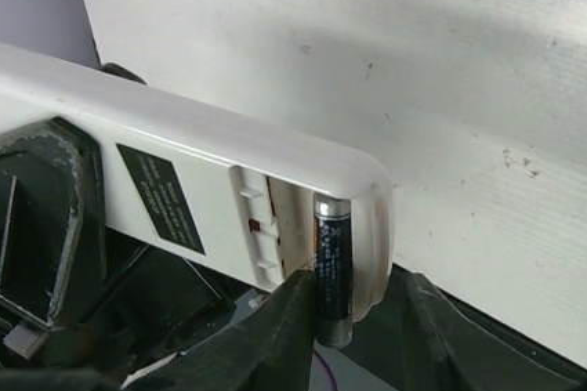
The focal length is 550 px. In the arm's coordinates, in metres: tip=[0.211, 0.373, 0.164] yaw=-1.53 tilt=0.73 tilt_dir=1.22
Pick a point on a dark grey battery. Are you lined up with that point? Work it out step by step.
Dark grey battery: at (332, 264)
Where the gripper would land if lowered vertically: (579, 98)
Error right in the picture ~ 0.005 m (as if seen from straight overhead; perspective puts the point's pixel left of the landing spot)
Error up in the picture ~ 0.018 m (as if seen from straight overhead; perspective puts the point's pixel below the landing spot)
Picture right, in the arm's axes = (cos(yaw), sin(yaw)) = (cos(-1.53), sin(-1.53)) = (0.041, -0.999)
Picture up, in the arm's axes = (-sin(yaw), cos(yaw)) = (0.999, 0.041)
Move = error right * picture right + error up * picture up = 0.005 * (0.041, -0.999) + 0.018 * (0.999, 0.041) = (0.018, -0.004) m
New position = tip + move = (0.211, 0.373) + (0.018, -0.004) = (0.229, 0.369) m
Length of the move = sqrt(0.018**2 + (-0.004)**2) = 0.018 m
Lined up (within 0.02 m)? 0.018 < 0.02, so yes
